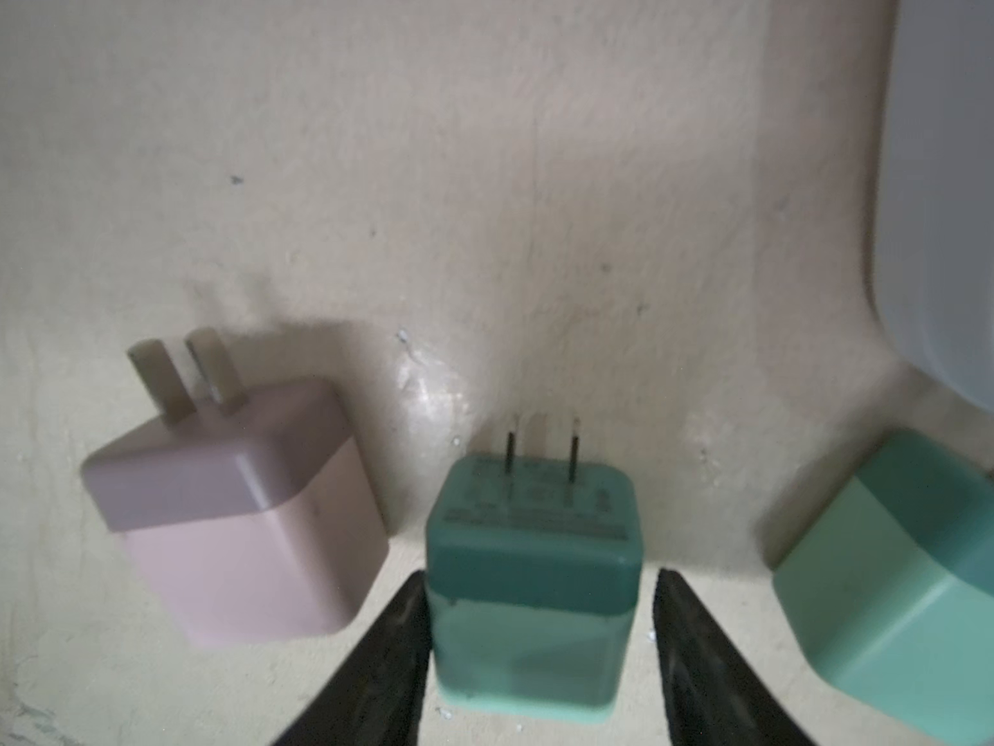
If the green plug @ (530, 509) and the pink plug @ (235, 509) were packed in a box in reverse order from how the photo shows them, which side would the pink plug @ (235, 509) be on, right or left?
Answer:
Right
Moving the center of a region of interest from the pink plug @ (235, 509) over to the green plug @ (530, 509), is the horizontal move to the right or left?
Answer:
Right
